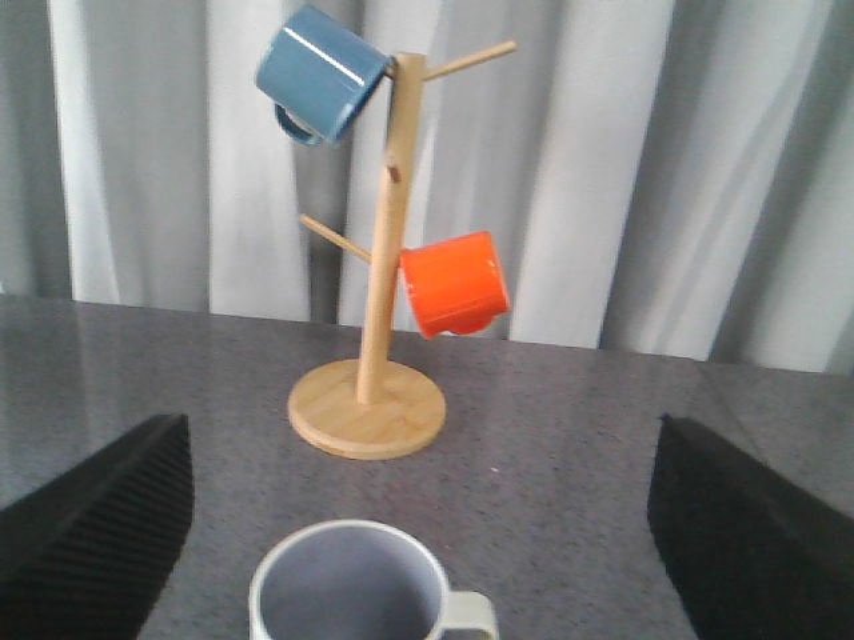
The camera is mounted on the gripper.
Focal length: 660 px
Prompt: Guess how far the cup at column 322, row 72 is from the lens. Answer in cm.
Response: Roughly 41.9 cm.

Prompt: Which way should you move, and how far in each direction, so you point directly at the cup at column 322, row 72, in cm?
Response: 6.9 cm left and 6.2 cm up.

